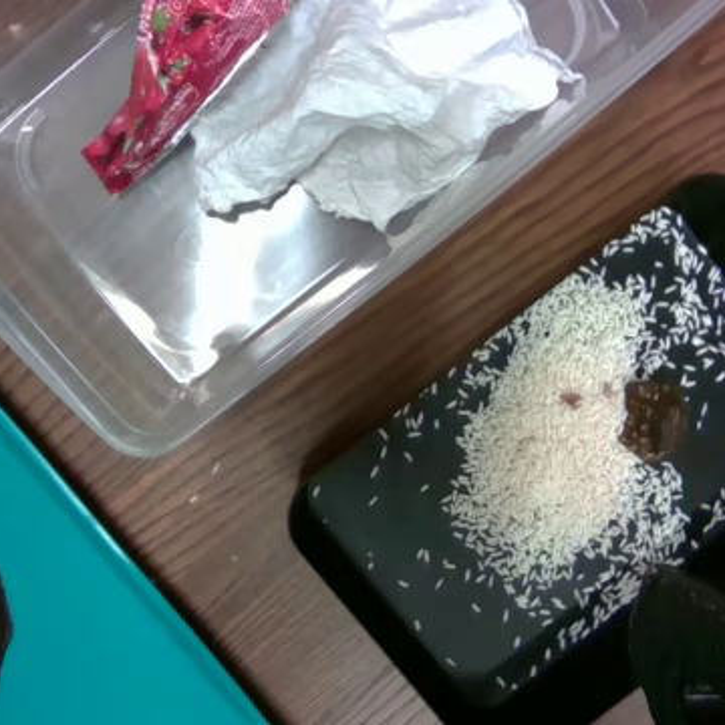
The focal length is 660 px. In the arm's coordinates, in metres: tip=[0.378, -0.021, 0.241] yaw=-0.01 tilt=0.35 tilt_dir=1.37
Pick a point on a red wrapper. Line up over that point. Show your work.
Red wrapper: at (198, 33)
Going straight down, the gripper lands at: (285, 385)
Gap right in the picture ≈ -0.040 m
Gap up in the picture ≈ 0.161 m
Picture right, in the arm's axes = (cos(yaw), sin(yaw)) = (cos(-0.01), sin(-0.01)) = (1.000, -0.010)
Picture up, in the arm's axes = (-sin(yaw), cos(yaw)) = (0.010, 1.000)
Move = gap right * picture right + gap up * picture up = -0.040 * (1.000, -0.010) + 0.161 * (0.010, 1.000) = (-0.038, 0.161) m
Goal = tip + move = (0.378, -0.021) + (-0.038, 0.161) = (0.340, 0.140) m
Distance to move = sqrt((-0.038)^2 + 0.161^2) = 0.165 m
Already lined up (within 0.02 m)? 0.165 >= 0.02, so no
